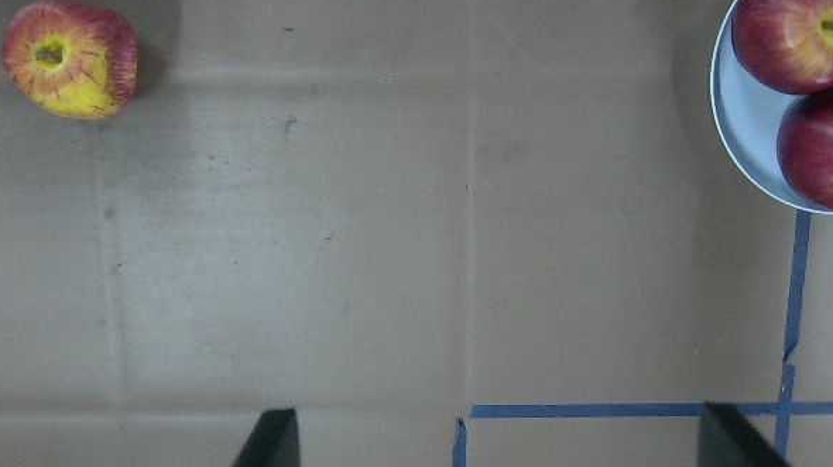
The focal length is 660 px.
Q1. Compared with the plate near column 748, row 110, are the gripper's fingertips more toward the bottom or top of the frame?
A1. bottom

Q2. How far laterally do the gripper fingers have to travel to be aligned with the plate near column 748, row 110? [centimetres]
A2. right: 18.9

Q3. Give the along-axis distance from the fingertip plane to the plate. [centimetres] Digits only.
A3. 28.9

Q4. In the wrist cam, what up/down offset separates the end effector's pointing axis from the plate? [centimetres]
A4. up: 7.6

